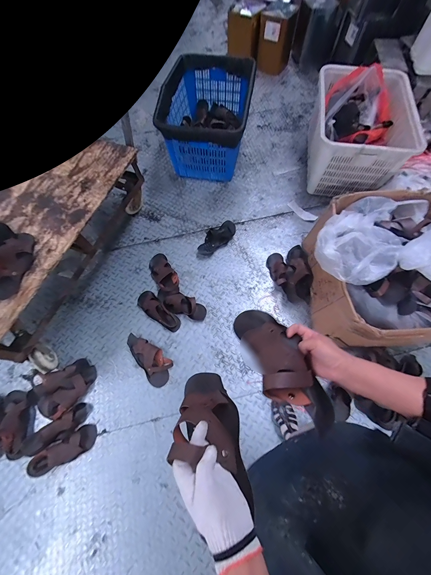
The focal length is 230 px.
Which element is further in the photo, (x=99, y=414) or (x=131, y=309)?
(x=131, y=309)

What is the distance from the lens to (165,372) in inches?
43.12

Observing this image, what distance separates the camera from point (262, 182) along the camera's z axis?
1.542 metres

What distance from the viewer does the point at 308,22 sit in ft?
5.698

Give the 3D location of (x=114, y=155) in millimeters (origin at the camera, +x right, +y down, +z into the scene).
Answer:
(-487, -639, 1126)

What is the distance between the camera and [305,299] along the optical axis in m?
1.174

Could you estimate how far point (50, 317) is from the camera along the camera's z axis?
1207 mm

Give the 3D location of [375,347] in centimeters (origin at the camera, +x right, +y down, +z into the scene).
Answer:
(72.1, 27.2, 105.1)

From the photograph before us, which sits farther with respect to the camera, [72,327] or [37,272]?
[72,327]

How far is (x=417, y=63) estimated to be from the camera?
1.431m

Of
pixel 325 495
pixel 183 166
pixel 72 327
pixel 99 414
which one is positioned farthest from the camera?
pixel 183 166

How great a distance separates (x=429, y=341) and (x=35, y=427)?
6.112 ft

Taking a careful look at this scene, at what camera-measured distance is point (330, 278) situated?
97.3 centimetres

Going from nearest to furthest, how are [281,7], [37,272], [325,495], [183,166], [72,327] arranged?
[325,495], [37,272], [72,327], [183,166], [281,7]

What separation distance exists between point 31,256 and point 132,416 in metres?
0.787

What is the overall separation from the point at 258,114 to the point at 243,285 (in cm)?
137.6

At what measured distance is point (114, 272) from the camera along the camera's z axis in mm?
1318

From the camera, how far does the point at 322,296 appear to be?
1.035m

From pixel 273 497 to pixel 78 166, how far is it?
1427 millimetres

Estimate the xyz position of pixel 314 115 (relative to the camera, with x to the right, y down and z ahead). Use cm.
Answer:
(71.4, -124.4, 168.3)

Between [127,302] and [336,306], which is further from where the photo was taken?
[127,302]

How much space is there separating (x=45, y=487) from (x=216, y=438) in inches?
40.46

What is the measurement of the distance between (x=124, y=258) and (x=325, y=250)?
3.451 feet
